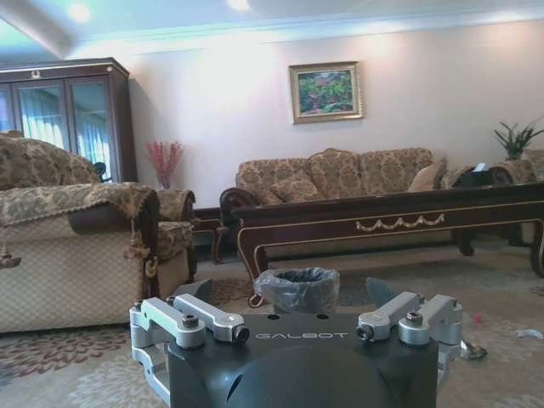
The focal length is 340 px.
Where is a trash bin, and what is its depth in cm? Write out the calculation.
Position in the image: (297, 288)
Edge pixels: (254, 290), (338, 290)
Size in pixels = 338 - 254 = 84 px
Real size ~ 29.5 cm
Distance = focal length * real size / size in pixels = 340 * 29.5 / 84 = 119.4 cm
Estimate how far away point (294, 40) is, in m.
3.87
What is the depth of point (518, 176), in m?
2.59
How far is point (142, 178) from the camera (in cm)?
375.7
